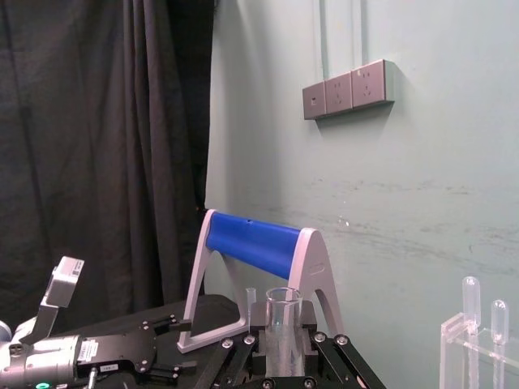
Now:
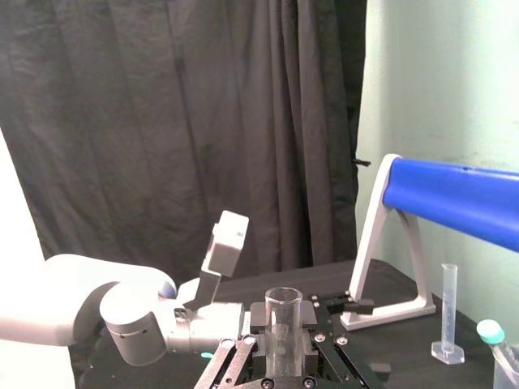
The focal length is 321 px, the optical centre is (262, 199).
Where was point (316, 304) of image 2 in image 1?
[146, 327]
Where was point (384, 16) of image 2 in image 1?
[225, 95]
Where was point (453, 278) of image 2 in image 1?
[253, 297]
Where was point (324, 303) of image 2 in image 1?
[152, 326]
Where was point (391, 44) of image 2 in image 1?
[230, 117]
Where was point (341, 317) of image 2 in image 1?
[178, 343]
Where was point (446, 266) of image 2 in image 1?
[248, 289]
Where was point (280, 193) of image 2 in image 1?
[133, 241]
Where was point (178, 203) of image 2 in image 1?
[16, 256]
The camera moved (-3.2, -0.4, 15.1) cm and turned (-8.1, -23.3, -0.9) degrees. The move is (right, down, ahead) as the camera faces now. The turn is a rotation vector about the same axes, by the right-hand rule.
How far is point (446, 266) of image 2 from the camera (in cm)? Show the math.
Same point in image 1: (248, 289)
Lens distortion: small
Corrected for the turn = (248, 289) rotated by (8.1, 23.3, 0.9) degrees = (381, 246)
Disparity in x = 381 - 446 = -65 px
Pixels from centre = 381 - 262 = 119 px
Depth = (focal length * move right - pixels from centre * move ahead) / disparity = (321 * (-3.2) - 119 * 15.1) / (-65) = (-1027.2 - 1796.9) / (-65) = -2824.1 / (-65) = 43.4 cm
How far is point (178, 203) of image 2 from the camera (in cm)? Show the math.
Same point in image 1: (16, 256)
Lens distortion: small
Corrected for the turn = (16, 256) rotated by (8.1, 23.3, 0.9) degrees = (182, 201)
Disparity in x = 182 - 178 = 4 px, too small to triangulate
Estimated depth ~ 116.3 cm
